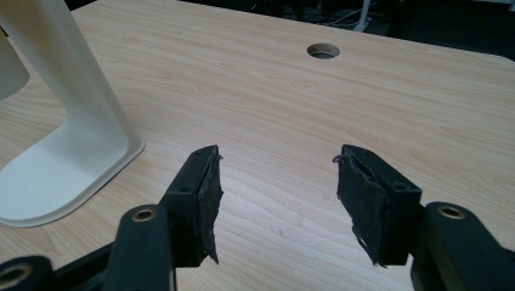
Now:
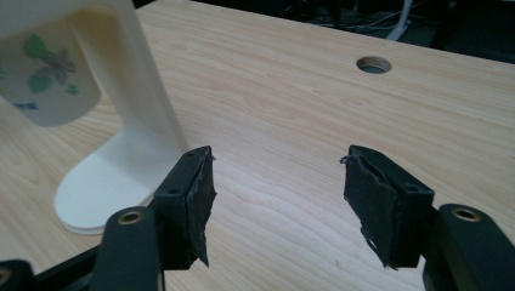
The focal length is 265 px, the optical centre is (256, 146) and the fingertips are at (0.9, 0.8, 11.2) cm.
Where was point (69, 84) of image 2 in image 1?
out of view
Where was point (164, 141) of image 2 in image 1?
[110, 129]
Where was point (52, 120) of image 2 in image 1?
out of view
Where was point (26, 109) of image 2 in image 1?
out of view
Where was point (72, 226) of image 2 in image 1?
[6, 219]
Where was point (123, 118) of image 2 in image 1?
[67, 108]
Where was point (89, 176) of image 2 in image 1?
[29, 168]
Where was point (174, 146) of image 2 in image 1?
[120, 134]
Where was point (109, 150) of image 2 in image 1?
[53, 142]
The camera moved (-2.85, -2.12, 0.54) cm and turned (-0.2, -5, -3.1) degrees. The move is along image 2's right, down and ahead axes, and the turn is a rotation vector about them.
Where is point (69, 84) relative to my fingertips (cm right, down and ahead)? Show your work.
Match in image 1: out of view, so can't triangulate
Estimated depth ≈ 17.9 cm
Right of the camera ≈ -12.8 cm
Down from the camera ≈ -4.3 cm
Offset = (right, down, depth) - fingertips = (-12.8, -4.3, 17.9) - (0.9, 0.8, 11.2) = (-13.7, -5.1, 6.7) cm
Would closing now pinch that exact spot? no
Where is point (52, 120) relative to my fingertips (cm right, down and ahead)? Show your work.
Match in image 1: out of view, so can't triangulate
Estimated depth ≈ 18.8 cm
Right of the camera = (x - centre x) · depth / focal length = (52 - 256) · 18.8 / 265 = -14.5 cm
Down from the camera = (y - centre y) · depth / focal length = (120 - 146) · 18.8 / 265 = -1.8 cm
Offset = (right, down, depth) - fingertips = (-14.5, -1.8, 18.8) - (0.9, 0.8, 11.2) = (-15.4, -2.6, 7.6) cm
Would closing now pinch that exact spot? no
